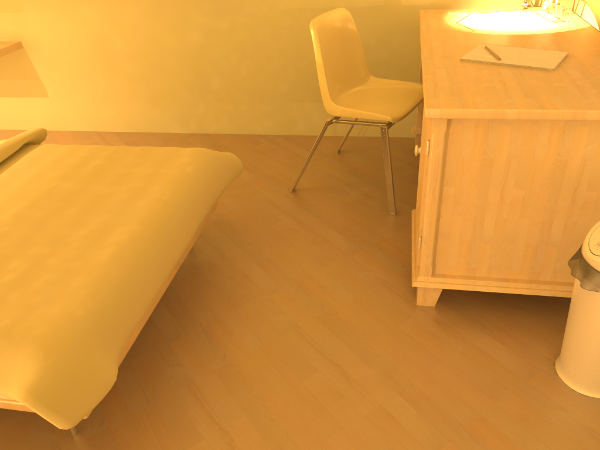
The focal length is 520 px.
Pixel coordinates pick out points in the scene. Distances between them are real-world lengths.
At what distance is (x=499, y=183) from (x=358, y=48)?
4.02 ft

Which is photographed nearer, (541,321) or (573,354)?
(573,354)

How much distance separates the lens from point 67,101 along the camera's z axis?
3.31 meters

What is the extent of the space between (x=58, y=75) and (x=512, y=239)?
286 centimetres

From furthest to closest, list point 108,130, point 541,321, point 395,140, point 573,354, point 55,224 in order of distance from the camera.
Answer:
point 108,130, point 395,140, point 541,321, point 55,224, point 573,354

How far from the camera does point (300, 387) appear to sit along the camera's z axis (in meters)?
1.54

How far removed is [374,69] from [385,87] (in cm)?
40

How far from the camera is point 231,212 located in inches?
95.2

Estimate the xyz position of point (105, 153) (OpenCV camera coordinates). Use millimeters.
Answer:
(-754, -278, 2016)

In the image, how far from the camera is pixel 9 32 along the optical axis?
313 cm

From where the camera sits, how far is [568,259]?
163cm

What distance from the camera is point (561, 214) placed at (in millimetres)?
1551

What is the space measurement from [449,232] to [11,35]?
2912 millimetres

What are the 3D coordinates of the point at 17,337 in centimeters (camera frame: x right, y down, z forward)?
(-63, 25, 117)

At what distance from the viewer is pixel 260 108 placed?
10.2 ft

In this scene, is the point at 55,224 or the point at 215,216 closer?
the point at 55,224

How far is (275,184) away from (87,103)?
150 cm

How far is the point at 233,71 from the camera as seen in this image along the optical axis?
3.01 m

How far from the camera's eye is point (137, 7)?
2.91 m

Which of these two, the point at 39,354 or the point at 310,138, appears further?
the point at 310,138

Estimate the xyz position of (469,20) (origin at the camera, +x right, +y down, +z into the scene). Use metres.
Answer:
(0.75, -0.91, 2.30)

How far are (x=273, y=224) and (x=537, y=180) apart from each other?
1145 mm

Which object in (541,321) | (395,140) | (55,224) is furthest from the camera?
(395,140)
